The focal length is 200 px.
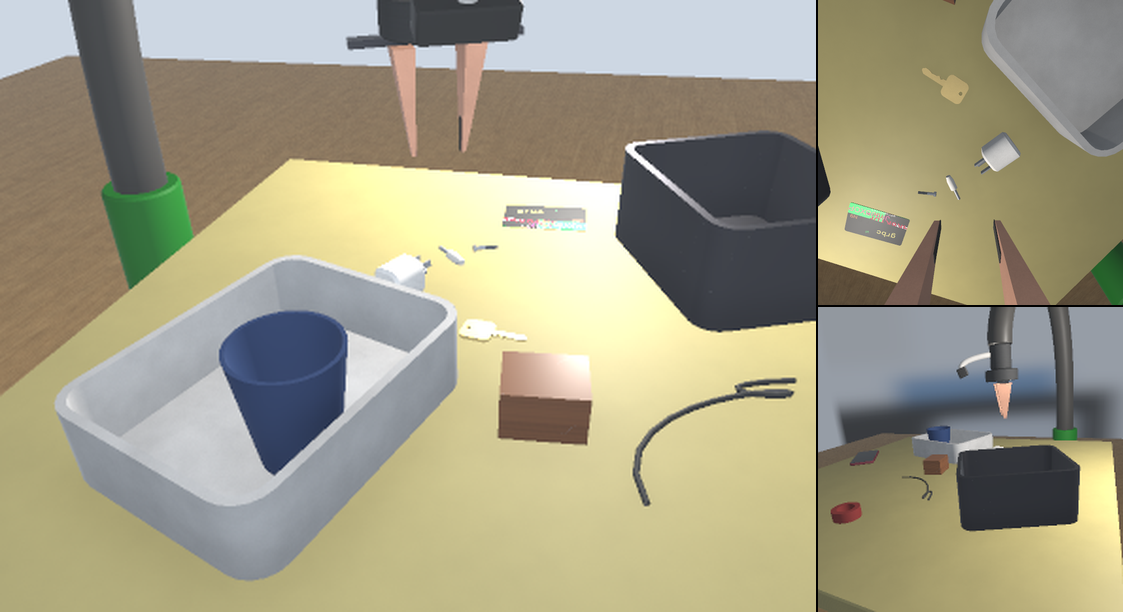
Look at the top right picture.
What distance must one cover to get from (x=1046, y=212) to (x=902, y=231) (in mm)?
216

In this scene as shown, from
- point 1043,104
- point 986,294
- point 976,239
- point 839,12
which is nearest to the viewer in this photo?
point 1043,104

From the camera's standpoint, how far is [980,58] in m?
0.21

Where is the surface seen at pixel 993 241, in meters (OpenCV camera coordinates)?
(0.035, 0.137, 0.305)

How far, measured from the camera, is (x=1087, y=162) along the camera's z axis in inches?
10.13

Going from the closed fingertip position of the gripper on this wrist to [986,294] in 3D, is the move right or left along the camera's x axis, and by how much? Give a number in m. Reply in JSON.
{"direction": "right", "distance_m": 0.032}

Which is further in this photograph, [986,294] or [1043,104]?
[986,294]

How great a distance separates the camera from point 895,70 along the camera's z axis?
0.21 meters

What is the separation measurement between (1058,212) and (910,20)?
0.30 meters

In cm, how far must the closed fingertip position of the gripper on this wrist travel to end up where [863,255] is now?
27.1

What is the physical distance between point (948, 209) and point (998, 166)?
0.360 feet

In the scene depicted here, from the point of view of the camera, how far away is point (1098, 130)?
0.22 meters

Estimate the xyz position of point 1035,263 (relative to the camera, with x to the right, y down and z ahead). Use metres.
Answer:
(0.106, 0.182, 0.324)

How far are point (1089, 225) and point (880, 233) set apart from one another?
31.4 cm

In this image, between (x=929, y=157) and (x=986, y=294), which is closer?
(x=929, y=157)

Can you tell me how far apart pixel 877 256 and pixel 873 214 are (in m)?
0.09

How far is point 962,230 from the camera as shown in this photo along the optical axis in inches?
11.69

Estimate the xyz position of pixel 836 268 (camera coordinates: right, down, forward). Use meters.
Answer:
(-1.094, 0.943, 1.608)

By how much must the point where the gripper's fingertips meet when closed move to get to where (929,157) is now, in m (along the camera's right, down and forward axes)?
(-0.050, -0.043, 0.117)

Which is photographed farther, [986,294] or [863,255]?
[986,294]

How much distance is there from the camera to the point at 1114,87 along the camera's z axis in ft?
0.72

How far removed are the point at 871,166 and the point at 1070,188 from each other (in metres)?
0.27

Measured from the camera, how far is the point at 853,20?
19.7 centimetres

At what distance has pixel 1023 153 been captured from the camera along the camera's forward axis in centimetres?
25.2

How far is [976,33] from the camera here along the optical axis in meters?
0.20

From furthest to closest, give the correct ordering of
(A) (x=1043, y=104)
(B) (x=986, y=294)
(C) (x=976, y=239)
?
(B) (x=986, y=294) > (C) (x=976, y=239) > (A) (x=1043, y=104)

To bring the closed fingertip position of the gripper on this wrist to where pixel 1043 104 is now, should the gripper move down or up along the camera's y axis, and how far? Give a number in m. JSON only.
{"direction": "up", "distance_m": 0.091}
